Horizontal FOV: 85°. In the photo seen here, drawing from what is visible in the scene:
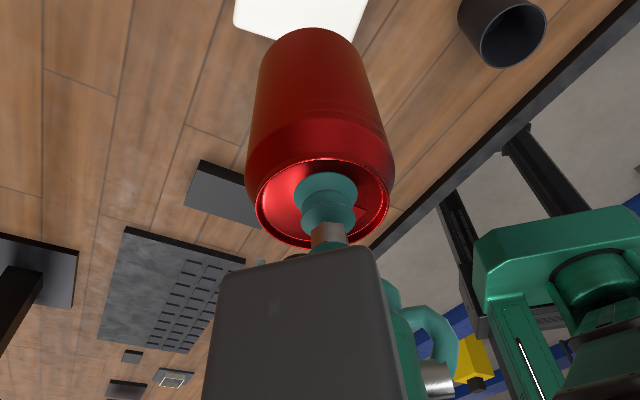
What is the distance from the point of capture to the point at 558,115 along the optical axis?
1663 mm

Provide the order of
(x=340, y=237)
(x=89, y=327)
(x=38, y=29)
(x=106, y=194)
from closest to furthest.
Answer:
(x=340, y=237) → (x=38, y=29) → (x=106, y=194) → (x=89, y=327)

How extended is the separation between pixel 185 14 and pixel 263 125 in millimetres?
413

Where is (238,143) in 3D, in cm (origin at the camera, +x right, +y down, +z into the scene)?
(-14.2, -9.8, 60.8)

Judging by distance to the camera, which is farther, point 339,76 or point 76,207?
point 76,207

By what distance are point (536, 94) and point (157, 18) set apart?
1.842 feet

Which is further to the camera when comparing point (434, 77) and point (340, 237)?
point (434, 77)

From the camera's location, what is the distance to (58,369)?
1.29m

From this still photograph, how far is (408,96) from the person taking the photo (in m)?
0.56

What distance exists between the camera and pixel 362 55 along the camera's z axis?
0.51m

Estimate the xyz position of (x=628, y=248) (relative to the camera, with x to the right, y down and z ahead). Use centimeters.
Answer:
(64.5, 10.1, 73.0)

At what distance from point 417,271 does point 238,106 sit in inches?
89.84

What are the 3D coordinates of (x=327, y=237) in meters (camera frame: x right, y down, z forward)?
(0.002, 0.012, 0.114)

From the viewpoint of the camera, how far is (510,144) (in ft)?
4.61

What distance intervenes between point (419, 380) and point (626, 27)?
619mm

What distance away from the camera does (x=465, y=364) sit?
10.254 feet

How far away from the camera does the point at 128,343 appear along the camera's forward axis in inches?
43.87

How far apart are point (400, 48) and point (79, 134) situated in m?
0.54

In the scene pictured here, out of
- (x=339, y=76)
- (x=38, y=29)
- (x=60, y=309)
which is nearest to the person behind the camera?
(x=339, y=76)

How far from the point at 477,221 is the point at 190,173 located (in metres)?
1.98

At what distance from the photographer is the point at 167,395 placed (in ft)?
5.04

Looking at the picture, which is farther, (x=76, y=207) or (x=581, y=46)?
(x=76, y=207)

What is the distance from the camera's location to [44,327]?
1058 mm
